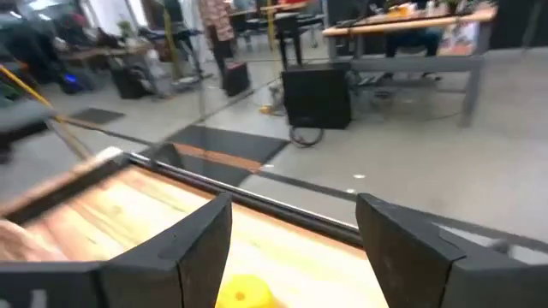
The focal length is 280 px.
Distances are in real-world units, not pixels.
The spot at x=79, y=49 to the spot at x=366, y=146, how far? Answer in a sentence.
The Euclidean distance from the spot at x=79, y=49 to the spot at x=366, y=146 measures 4.94 m.
Can you see whether the spot at x=366, y=146 or the spot at x=200, y=221 is farther from the camera? Answer in a sentence.
In terms of distance to the camera, between the spot at x=366, y=146 and the spot at x=200, y=221 the larger belongs to the spot at x=366, y=146.
How much farther than the spot at x=256, y=133 is the spot at x=79, y=49 from the camera? Answer in a sentence.
Behind the spot at x=256, y=133, at a greater camera distance, sits the spot at x=79, y=49, by 1.90 m.
